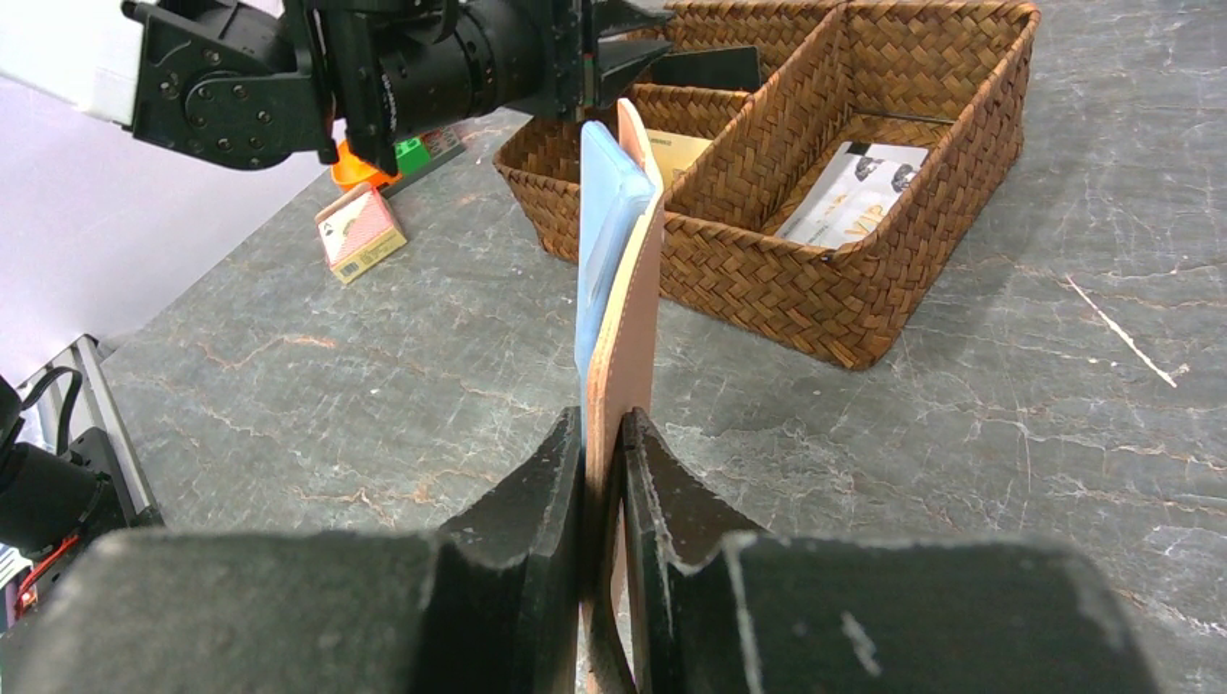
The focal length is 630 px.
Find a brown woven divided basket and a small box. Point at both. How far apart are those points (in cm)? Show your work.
Brown woven divided basket: pixel (900, 73), depth ≈ 37.7 cm
Small box: pixel (359, 232), depth ≈ 54.6 cm
Offset in the image plane ≈ 40.1 cm
Depth offset = 54.6 − 37.7 = 16.9 cm
Total distance = √(offset in the image plane² + depth offset²) = √(40.1² + 16.9²) = 43.5 cm
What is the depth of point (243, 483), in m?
0.427
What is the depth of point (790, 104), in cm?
36.0
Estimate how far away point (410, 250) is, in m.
0.532
